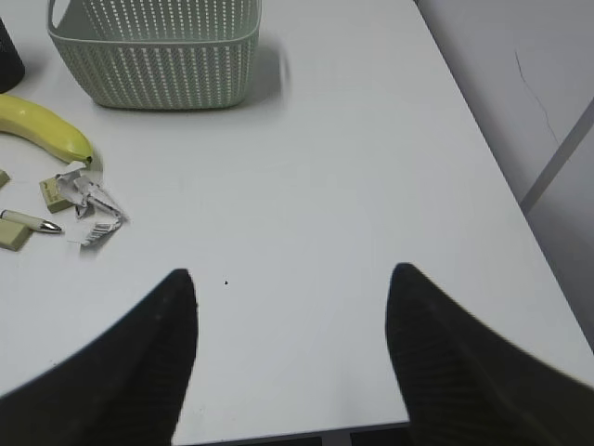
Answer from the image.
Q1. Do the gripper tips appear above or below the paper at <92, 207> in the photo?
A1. below

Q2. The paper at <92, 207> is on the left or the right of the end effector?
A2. left

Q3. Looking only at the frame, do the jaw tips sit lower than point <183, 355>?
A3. no

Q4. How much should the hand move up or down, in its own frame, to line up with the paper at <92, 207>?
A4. 10.0 cm down

